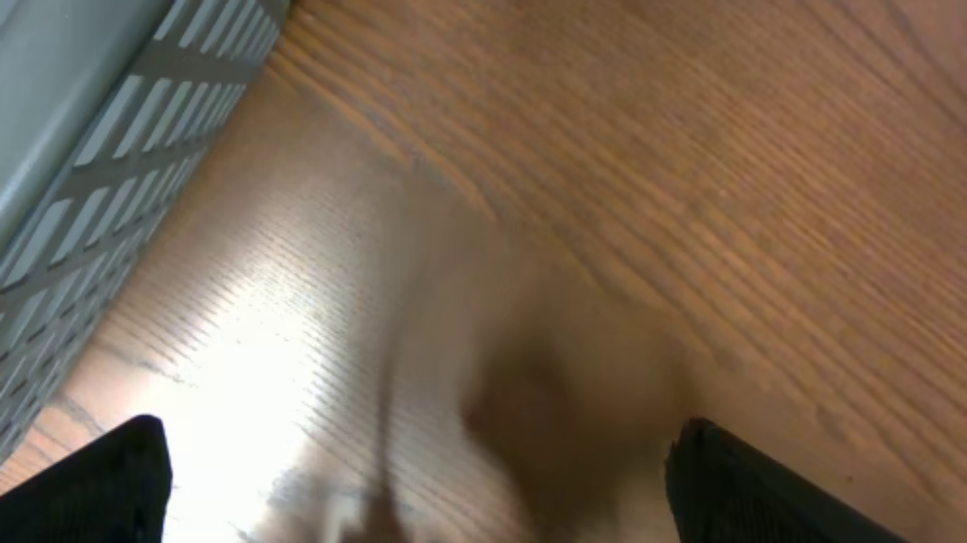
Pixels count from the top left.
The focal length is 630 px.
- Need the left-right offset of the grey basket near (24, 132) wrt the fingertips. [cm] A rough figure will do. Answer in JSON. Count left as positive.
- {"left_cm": 7}
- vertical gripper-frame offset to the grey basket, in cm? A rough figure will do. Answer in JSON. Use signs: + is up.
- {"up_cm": 4}
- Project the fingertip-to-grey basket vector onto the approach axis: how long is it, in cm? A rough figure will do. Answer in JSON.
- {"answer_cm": 4}
